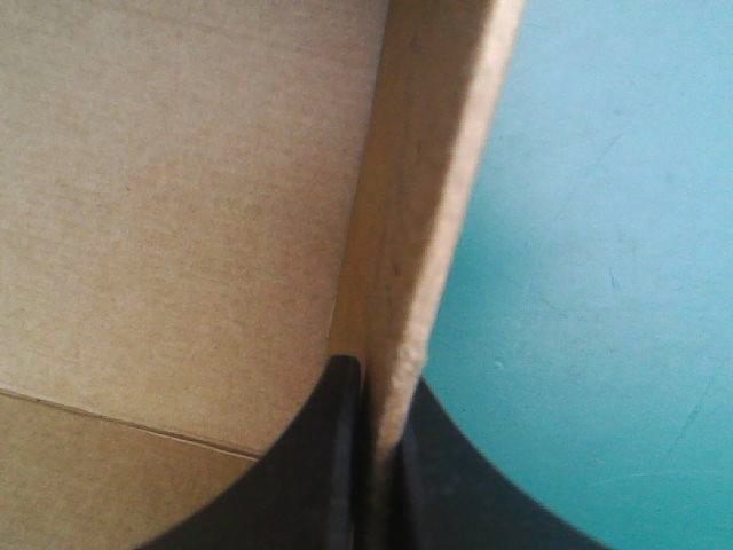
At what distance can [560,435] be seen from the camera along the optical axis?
0.654 feet

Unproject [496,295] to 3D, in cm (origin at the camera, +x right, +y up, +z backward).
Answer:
(4.5, -1.6, -19.4)

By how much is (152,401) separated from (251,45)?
136 mm

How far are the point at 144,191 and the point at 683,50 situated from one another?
0.595 ft

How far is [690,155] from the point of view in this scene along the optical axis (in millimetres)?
179

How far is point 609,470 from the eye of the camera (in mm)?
200

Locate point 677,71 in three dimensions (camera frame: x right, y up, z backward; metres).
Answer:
(0.096, 0.054, -0.175)

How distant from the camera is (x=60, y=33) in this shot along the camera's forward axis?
0.190m

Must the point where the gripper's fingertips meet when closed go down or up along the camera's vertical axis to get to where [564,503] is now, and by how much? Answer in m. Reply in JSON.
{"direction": "down", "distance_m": 0.059}

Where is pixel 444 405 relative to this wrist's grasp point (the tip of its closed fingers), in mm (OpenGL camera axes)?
(27, -24, -80)

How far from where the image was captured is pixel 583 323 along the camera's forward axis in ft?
0.629

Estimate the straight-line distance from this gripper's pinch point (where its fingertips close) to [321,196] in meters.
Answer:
0.089

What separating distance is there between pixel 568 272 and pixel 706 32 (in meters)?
0.083

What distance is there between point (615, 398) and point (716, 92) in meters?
0.104

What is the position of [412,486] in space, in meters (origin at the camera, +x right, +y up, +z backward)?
(0.006, -0.031, -0.073)

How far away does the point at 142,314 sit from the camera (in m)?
0.211

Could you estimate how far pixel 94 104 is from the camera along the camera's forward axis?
196 millimetres

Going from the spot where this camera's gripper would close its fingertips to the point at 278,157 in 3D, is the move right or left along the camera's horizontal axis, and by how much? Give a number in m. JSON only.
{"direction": "left", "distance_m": 0.031}

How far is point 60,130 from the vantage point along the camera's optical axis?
0.652 feet

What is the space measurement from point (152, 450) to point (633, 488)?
0.576 feet

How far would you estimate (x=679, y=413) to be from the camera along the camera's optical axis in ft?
0.637

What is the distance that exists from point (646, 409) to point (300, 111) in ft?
0.508
